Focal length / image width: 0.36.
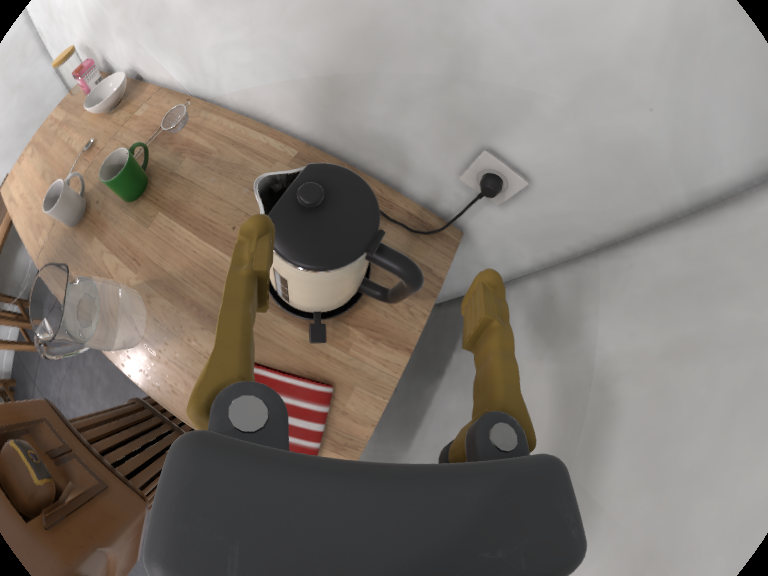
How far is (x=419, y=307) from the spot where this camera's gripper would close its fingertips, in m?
0.37

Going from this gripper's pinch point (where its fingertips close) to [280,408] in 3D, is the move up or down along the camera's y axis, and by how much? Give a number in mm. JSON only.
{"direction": "down", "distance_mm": 39}

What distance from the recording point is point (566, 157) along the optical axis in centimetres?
27.8

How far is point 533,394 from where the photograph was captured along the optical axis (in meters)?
0.38

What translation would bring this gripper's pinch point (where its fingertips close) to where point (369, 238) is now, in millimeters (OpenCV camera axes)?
(-10, -35, 122)

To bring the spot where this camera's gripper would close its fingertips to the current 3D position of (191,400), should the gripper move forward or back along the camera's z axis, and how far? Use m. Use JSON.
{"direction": "back", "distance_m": 0.086}

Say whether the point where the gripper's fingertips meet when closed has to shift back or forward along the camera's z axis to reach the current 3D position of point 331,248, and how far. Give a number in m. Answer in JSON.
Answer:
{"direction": "forward", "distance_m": 0.108}

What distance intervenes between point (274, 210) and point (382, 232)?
4.20 inches

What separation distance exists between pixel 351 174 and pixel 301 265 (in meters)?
0.11

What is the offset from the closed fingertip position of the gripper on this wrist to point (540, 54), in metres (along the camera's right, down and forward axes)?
(0.167, -0.232, 0.044)

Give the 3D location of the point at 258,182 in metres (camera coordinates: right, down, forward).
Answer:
(-0.128, -0.108, 0.246)

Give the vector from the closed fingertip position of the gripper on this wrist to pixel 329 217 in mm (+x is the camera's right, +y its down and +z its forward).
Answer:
(-47, -53, 111)

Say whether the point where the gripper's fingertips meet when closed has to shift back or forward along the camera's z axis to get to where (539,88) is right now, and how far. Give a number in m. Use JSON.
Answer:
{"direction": "forward", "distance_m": 0.082}

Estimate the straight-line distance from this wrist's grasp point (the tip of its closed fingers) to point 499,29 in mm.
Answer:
287

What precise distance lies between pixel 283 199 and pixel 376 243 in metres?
0.10

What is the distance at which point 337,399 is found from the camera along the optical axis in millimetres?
426

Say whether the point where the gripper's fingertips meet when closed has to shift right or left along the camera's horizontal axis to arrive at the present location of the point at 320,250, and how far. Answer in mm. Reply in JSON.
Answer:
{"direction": "left", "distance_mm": 53}

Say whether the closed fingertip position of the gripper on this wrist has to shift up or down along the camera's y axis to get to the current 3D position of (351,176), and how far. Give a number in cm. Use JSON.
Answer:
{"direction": "up", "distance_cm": 10.2}

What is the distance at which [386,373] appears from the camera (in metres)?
0.46

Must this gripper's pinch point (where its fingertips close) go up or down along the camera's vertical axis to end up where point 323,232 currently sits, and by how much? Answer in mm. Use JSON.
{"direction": "up", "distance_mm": 38}
